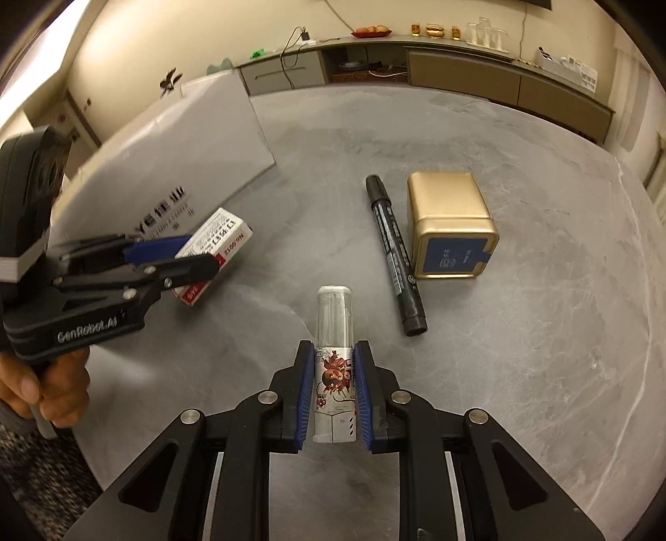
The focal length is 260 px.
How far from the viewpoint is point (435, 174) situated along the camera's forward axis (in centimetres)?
13.9

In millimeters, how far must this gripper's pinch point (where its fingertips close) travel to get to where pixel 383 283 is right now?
58

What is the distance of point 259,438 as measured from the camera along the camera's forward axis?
6.0 cm

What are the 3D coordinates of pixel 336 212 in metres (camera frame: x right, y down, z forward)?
(0.003, -0.056, 0.203)

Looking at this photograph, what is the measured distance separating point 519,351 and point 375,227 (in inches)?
5.26

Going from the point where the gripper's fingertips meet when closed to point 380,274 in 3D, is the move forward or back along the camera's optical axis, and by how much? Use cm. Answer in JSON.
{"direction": "forward", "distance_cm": 3.7}

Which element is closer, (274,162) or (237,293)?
(237,293)

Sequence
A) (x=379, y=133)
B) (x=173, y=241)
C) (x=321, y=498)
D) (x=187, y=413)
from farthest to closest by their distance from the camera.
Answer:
(x=379, y=133)
(x=173, y=241)
(x=321, y=498)
(x=187, y=413)

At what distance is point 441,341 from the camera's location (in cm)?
13.6

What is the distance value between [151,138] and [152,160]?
18 mm

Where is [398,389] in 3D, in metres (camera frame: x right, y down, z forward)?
(0.024, 0.039, 0.085)

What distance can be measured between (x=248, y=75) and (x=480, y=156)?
68.99 inches

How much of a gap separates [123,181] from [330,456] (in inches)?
9.45

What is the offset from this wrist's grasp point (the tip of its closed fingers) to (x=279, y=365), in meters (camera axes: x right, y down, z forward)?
(-0.034, 0.014, 0.020)

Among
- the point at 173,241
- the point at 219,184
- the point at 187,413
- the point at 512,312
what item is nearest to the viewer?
the point at 187,413

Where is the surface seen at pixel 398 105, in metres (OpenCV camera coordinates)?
(0.096, -0.256, 0.297)

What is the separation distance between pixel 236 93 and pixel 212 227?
5.36 inches

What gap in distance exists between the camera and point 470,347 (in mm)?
130

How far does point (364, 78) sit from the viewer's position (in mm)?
1091

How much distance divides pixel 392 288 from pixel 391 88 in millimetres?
393

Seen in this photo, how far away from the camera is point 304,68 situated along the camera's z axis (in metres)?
1.10

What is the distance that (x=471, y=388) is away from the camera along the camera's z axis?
118 millimetres

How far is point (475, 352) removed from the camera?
0.420 ft

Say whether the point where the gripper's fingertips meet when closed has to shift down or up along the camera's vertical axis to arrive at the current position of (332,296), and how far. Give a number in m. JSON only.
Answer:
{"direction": "up", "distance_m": 0.029}

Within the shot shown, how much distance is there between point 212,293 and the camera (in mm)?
188

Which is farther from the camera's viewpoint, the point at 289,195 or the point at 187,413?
the point at 289,195
